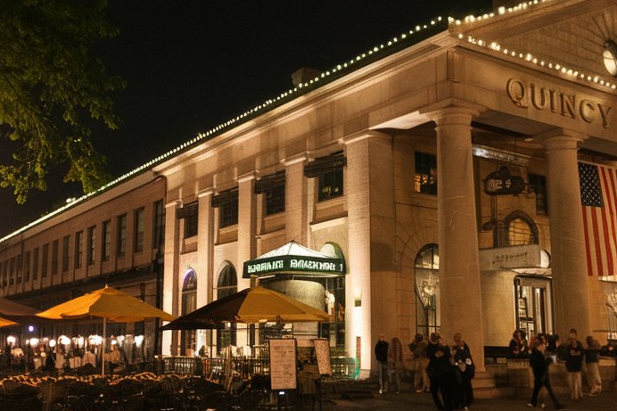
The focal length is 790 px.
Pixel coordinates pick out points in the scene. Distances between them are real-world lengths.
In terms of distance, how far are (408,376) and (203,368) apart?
586 centimetres

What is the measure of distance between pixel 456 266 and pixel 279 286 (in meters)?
6.44

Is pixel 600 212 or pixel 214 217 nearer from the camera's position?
pixel 600 212

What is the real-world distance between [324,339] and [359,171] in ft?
18.3

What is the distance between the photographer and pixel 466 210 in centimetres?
2180

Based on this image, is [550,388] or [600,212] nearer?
[550,388]

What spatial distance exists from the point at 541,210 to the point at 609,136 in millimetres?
4446

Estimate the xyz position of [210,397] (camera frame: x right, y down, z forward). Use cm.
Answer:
(-186, 366, 1511)

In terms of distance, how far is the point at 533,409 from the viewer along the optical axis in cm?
1739

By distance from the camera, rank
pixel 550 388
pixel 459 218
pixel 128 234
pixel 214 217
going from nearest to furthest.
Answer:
pixel 550 388 → pixel 459 218 → pixel 214 217 → pixel 128 234

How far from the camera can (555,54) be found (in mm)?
25466

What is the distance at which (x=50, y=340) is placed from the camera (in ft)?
152

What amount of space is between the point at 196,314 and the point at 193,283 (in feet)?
54.9

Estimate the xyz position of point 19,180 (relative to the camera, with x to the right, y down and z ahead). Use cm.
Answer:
(-626, -54, 1710)

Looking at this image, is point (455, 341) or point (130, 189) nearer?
point (455, 341)

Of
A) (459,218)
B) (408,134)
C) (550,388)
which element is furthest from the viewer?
(408,134)

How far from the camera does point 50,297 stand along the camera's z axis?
52.0m

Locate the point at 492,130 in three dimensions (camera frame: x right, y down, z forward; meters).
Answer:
(6.40, -2.60, 27.47)

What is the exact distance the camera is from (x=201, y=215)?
34205 mm

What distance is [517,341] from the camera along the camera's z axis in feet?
76.9

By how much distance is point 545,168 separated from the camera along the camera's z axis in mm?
30558

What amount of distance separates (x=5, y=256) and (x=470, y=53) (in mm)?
51190

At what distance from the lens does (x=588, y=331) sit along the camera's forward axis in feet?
75.5
